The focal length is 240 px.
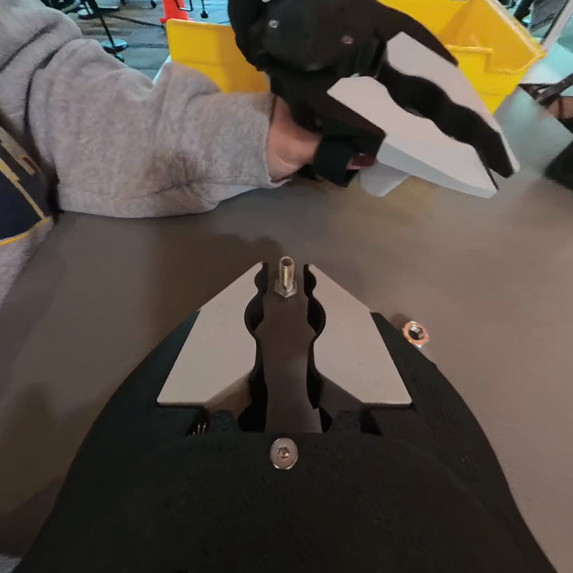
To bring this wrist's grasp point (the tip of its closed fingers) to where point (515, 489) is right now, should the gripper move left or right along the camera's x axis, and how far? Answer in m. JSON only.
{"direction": "right", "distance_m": 0.122}

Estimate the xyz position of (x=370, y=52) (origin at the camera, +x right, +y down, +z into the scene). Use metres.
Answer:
(0.049, -0.136, 0.140)

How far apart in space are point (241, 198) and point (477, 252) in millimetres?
224

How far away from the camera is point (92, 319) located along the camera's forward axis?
0.174m

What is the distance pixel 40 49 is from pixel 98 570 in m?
0.350

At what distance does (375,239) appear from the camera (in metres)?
0.216

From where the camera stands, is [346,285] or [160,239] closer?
[346,285]

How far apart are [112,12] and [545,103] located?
14.571 feet

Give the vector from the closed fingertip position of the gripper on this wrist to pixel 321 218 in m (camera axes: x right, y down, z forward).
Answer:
(0.034, -0.052, 0.076)

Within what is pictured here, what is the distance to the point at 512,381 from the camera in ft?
0.512

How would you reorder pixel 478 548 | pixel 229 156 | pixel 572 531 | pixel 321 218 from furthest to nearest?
pixel 321 218, pixel 229 156, pixel 572 531, pixel 478 548

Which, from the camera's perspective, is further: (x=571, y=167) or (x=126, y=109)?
(x=571, y=167)

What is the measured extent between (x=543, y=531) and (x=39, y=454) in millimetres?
266

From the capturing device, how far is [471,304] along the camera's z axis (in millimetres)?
184

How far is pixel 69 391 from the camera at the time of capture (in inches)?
5.86

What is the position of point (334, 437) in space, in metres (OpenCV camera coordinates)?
(0.011, 0.033, 0.052)

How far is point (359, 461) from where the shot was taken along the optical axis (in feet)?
0.160

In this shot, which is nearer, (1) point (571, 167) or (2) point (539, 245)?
(2) point (539, 245)

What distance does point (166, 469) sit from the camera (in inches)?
1.89

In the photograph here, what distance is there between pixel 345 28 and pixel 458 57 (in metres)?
0.107

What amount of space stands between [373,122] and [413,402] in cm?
13.0

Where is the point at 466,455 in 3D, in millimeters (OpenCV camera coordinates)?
(40, 37, 53)

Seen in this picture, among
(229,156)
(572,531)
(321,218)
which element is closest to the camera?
(572,531)

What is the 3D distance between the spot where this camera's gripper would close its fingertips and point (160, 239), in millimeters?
129

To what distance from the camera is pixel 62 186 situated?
0.218 metres

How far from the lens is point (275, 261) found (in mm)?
203

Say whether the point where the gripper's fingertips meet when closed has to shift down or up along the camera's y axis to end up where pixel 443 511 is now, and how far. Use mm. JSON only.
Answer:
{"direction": "down", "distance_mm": 53}
